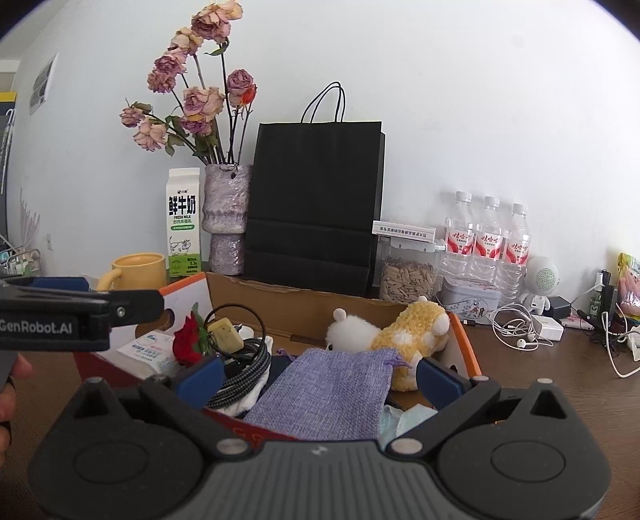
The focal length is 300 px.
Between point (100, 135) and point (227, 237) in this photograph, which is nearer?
point (227, 237)

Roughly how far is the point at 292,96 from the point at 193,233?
381mm

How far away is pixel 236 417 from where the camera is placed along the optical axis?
205mm

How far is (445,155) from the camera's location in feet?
1.733

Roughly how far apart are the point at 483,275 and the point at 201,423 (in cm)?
58.2

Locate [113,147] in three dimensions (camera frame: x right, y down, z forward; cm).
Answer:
(-73.1, -49.7, 77.2)

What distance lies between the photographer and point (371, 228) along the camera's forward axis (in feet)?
1.646

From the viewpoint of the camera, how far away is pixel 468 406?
7.0 cm

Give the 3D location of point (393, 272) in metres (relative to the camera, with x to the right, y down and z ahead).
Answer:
(0.125, -0.029, 0.508)

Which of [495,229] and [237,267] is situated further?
[237,267]

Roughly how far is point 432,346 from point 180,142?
60.8 cm

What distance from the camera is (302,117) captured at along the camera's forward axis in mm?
582

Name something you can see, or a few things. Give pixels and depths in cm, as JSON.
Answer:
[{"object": "white-and-yellow plush toy", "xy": [396, 336], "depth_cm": 27.3}, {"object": "lilac drawstring pouch", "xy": [332, 392], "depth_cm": 22.7}]

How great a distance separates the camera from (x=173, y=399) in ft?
0.234

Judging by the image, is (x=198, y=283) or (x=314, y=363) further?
(x=198, y=283)

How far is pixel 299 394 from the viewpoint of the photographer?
215 millimetres

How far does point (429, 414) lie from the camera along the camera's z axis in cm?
17.5

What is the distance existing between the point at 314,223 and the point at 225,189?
19.9 centimetres
